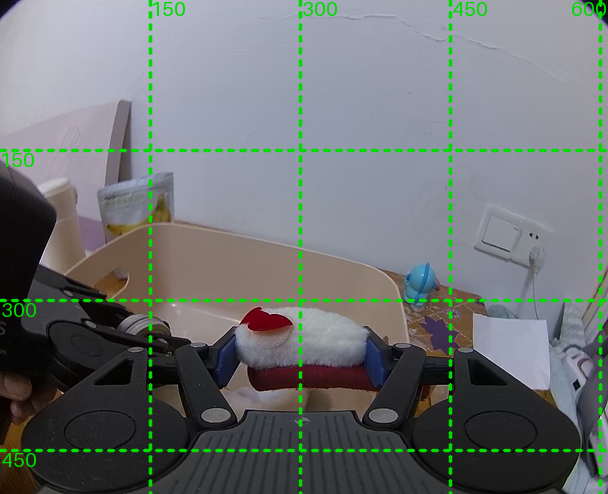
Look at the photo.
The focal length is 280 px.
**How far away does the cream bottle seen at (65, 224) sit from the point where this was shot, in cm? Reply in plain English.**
It's 27.0 centimeters away.

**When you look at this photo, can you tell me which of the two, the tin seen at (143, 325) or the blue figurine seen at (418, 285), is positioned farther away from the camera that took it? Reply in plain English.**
The blue figurine is deeper.

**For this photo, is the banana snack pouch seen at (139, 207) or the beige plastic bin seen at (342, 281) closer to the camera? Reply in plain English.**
The beige plastic bin is closest.

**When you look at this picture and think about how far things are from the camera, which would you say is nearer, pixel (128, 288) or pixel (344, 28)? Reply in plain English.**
That's pixel (128, 288).

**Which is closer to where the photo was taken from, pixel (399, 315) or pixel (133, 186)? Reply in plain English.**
Pixel (399, 315) is closer.

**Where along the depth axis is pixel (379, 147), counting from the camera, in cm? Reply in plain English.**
It's about 43.5 centimeters away.

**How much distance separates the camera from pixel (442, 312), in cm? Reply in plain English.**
Roughly 42.6 centimeters from the viewpoint.

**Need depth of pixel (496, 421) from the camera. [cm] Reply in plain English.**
Close to 4.7 centimeters.

